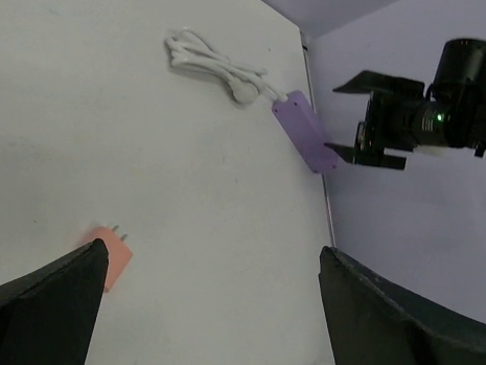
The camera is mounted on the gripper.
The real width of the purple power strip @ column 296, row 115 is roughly 6cm.
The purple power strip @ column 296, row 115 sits 66cm from the camera.
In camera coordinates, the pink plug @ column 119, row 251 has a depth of 37cm.
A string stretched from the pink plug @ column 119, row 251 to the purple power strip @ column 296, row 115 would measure 41cm.
